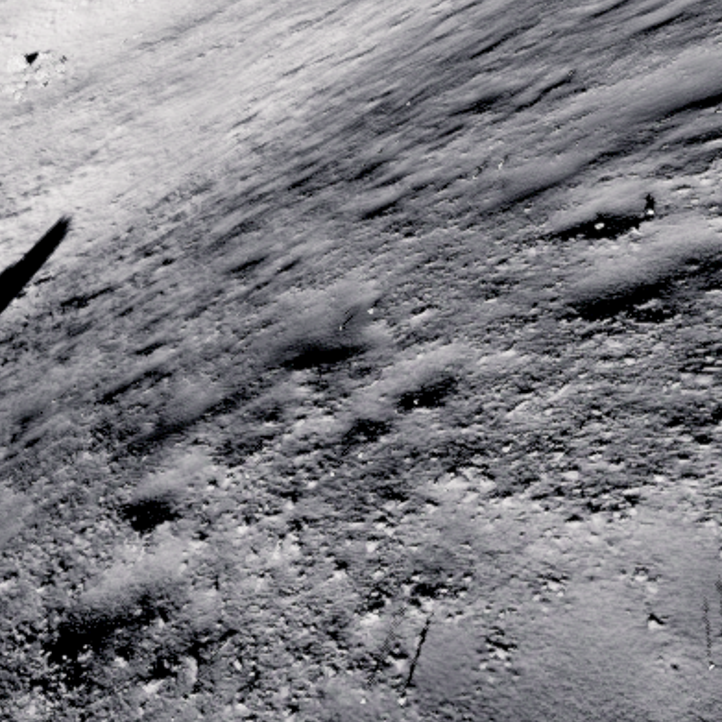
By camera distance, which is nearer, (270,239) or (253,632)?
(253,632)

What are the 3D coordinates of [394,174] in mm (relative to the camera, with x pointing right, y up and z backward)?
(415, 2681, -8643)

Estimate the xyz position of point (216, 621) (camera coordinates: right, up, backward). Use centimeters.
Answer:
(-84, -150, -332)

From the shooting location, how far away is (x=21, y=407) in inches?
374

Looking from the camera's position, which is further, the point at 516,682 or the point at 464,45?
the point at 464,45

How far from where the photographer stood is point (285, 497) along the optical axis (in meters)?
3.91

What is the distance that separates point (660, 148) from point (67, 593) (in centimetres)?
594

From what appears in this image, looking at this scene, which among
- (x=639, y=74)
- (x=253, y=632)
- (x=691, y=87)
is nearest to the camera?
(x=253, y=632)

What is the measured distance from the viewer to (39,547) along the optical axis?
189 inches

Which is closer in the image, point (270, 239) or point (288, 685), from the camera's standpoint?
point (288, 685)

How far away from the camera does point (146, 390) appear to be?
6812 millimetres

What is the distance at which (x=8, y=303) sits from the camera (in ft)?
73.9

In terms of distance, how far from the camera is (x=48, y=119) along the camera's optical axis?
4267 centimetres

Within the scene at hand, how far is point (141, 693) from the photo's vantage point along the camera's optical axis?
3.13m

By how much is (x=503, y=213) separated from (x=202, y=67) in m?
34.3

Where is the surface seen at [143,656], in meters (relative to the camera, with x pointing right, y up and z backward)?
(-1.30, -1.75, -3.35)

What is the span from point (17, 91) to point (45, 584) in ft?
204

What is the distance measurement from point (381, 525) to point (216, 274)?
6.89 meters

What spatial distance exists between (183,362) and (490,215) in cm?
381

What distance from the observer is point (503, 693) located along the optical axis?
7.95 ft

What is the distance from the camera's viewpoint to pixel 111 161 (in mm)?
30523

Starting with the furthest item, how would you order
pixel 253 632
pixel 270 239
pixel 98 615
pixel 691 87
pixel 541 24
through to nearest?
pixel 541 24 > pixel 270 239 > pixel 691 87 > pixel 98 615 > pixel 253 632

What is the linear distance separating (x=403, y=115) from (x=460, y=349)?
7959 mm
